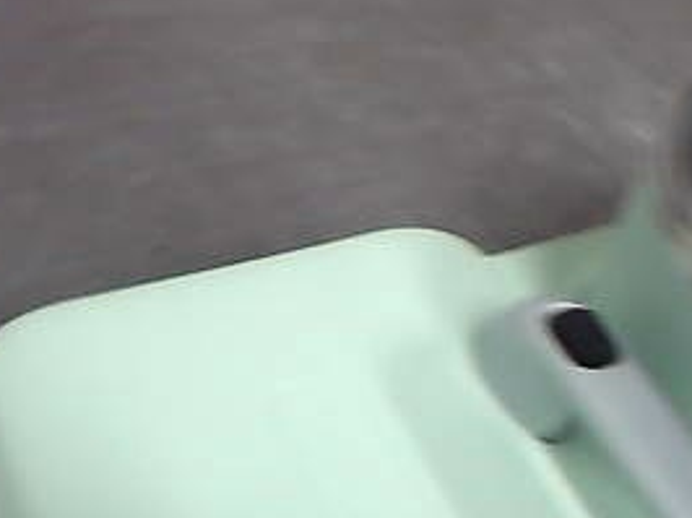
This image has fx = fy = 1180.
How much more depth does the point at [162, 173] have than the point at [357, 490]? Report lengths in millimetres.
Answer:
202 millimetres
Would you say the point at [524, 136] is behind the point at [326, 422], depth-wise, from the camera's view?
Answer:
yes
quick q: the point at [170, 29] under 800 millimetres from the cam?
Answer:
yes
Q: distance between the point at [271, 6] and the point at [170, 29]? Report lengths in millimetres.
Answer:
59 millimetres
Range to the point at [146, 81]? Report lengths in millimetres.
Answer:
551 millimetres
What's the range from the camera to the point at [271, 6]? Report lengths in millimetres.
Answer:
612 millimetres
